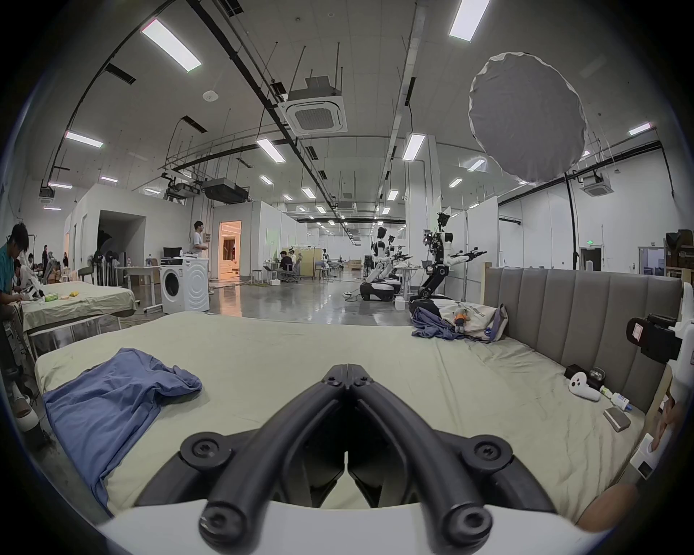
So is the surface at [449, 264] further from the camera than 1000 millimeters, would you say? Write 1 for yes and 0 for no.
1
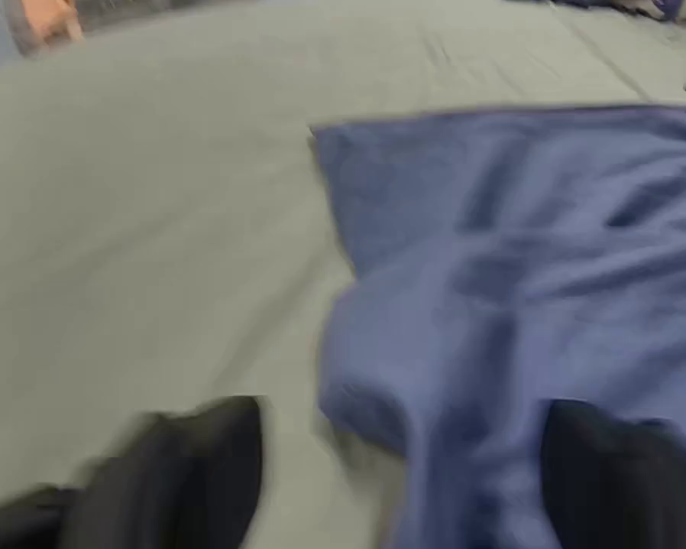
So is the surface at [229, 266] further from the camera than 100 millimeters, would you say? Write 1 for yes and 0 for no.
1
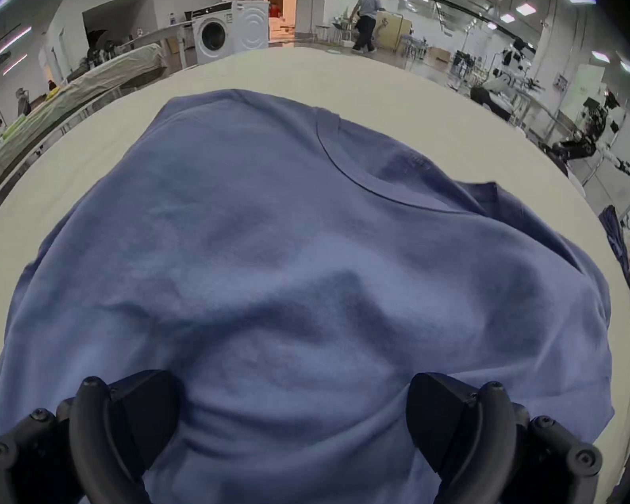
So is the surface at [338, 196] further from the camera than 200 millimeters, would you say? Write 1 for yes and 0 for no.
0
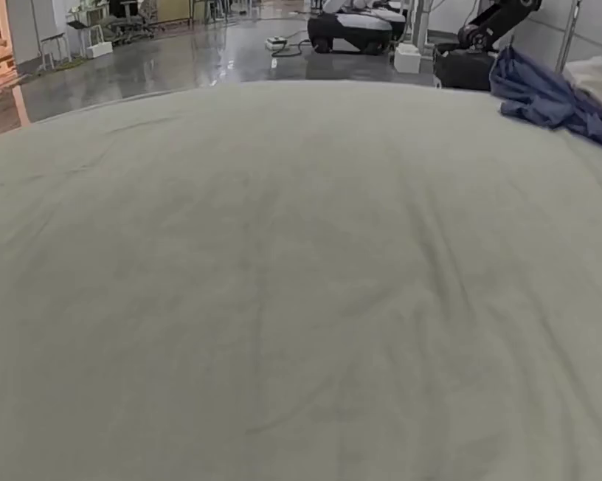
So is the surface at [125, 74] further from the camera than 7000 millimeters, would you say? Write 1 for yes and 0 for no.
0
